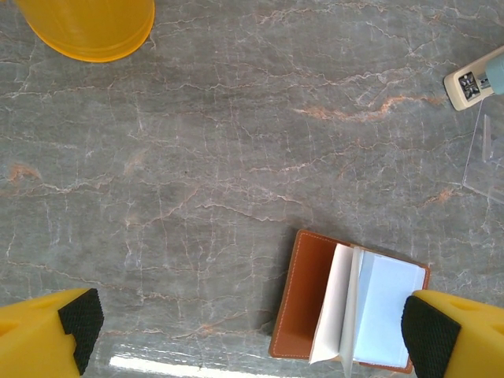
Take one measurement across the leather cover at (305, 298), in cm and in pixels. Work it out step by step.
Real size ~ 10.4 cm
Edge pixels: (288, 358), (324, 236)
Size in the image = sqrt((324 - 288)**2 + (358 - 236)**2) = 127 px
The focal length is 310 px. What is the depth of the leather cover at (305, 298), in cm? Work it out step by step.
Distance from the camera = focal length * real size / size in the image = 310 * 10.4 / 127 = 25.4 cm
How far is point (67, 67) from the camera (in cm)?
22.7
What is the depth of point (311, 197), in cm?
27.9
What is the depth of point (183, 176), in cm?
24.9
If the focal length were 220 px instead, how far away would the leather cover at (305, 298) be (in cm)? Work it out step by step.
Distance from the camera = focal length * real size / size in the image = 220 * 10.4 / 127 = 18.0 cm
